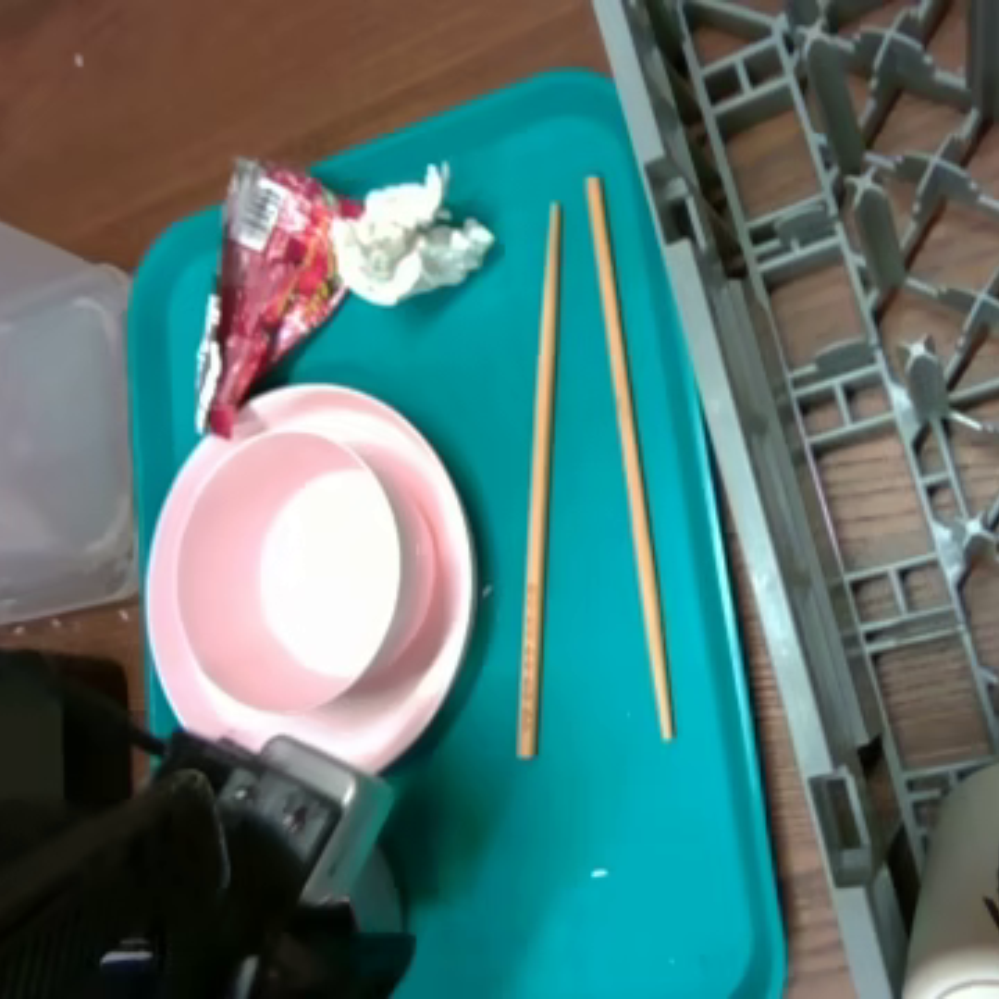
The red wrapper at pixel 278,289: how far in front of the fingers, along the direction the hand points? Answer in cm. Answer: 36.3 centimeters in the pointing direction.
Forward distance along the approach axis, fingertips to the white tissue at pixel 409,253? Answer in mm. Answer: Roughly 322 millimeters ahead of the tips.
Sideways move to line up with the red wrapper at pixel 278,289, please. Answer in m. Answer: 0.162 meters left, more or less.
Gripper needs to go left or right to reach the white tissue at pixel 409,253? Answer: Left!
